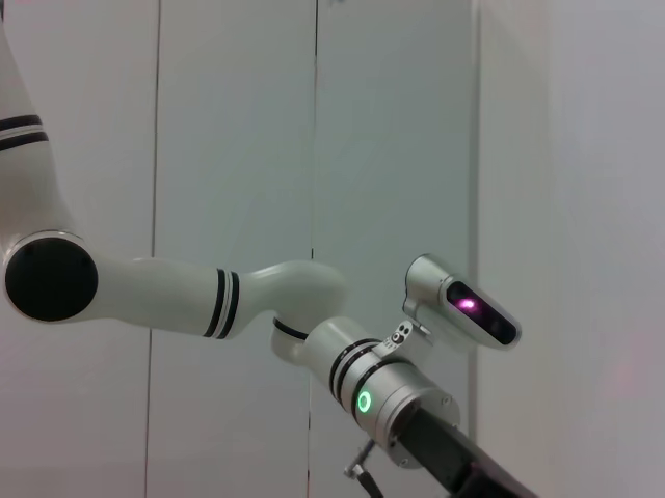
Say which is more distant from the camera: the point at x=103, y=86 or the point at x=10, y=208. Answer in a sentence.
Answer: I'd go with the point at x=103, y=86.
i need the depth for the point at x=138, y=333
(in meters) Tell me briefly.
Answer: About 1.36 metres.
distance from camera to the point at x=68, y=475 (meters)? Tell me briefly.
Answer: 1.35 metres from the camera.
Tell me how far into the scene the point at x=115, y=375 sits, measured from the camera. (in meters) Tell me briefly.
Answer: 1.36 metres or so.
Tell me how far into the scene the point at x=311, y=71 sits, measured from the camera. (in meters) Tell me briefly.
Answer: Somewhere near 1.38 metres.
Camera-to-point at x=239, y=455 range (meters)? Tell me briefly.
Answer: Roughly 1.32 metres from the viewpoint.
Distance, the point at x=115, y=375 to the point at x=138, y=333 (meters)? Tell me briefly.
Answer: Just about 0.10 metres.
